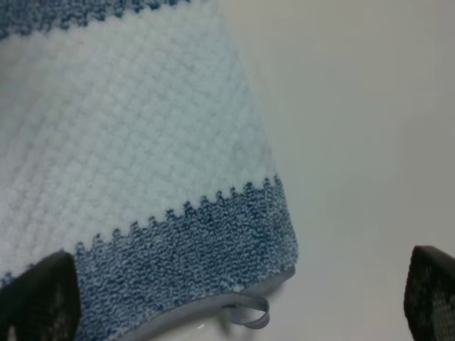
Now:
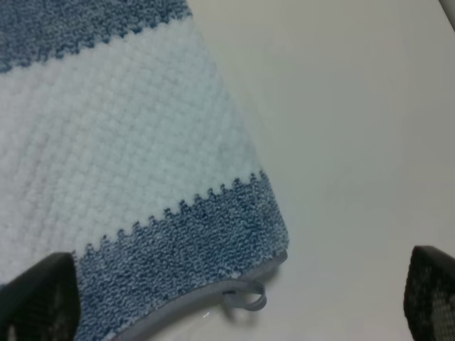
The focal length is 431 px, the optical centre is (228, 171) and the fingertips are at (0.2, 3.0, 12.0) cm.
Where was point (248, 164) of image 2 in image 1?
[262, 167]
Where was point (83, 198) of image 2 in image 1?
[78, 190]
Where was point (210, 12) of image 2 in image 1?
out of view
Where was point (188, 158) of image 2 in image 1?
[198, 155]
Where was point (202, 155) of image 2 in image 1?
[214, 153]
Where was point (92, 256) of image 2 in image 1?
[81, 257]
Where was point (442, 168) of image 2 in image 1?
out of view
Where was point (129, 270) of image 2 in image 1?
[122, 276]
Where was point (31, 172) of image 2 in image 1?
[22, 157]
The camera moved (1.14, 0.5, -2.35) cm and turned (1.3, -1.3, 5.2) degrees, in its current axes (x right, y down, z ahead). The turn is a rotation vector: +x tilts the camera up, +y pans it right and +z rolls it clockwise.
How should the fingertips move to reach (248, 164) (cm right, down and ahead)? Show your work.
Same point in image 1: (262, 167)
Lens distortion: small
Without the rotation = (262, 167) rotated by (-1.3, 1.3, -5.2) degrees = (272, 173)
Disparity in x = 272 - 248 = 24 px
Pixels from centre = 272 - 228 = 44 px
Depth = (focal length * move right - pixels from centre * move ahead) / disparity = (431 * 1.14 - 44 * (-2.35)) / 24 = (491.34 - (-103.4)) / 24 = 594.74 / 24 = 24.8 cm
Right of the camera = (x - centre x) * depth / focal length = (248 - 228) * 24.8 / 431 = 1.2 cm
Down from the camera = (y - centre y) * depth / focal length = (164 - 171) * 24.8 / 431 = -0.4 cm
From the fingertips = (right, down, depth) - fingertips = (1.2, -0.4, 24.8) - (0.2, 3.0, 12.0) = (1.0, -3.4, 12.8) cm
Between the fingers? no
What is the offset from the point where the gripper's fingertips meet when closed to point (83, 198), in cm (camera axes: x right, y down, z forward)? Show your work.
Same point in image 1: (78, 190)
Lens distortion: small
Without the rotation = (78, 190) rotated by (-1.3, 1.3, -5.2) degrees = (91, 213)
Disparity in y = 213 - 198 = 15 px
Pixels from centre = 213 - 171 = 42 px
Depth = (focal length * move down - pixels from centre * move ahead) / disparity = (431 * 0.5 - 42 * (-2.35)) / 15 = (215.5 - (-98.7)) / 15 = 314.2 / 15 = 20.9 cm
Right of the camera = (x - centre x) * depth / focal length = (83 - 228) * 20.9 / 431 = -7.0 cm
Down from the camera = (y - centre y) * depth / focal length = (198 - 171) * 20.9 / 431 = 1.3 cm
From the fingertips = (right, down, depth) - fingertips = (-7.0, 1.3, 20.9) - (0.2, 3.0, 12.0) = (-7.2, -1.7, 8.9) cm
Between the fingers? no
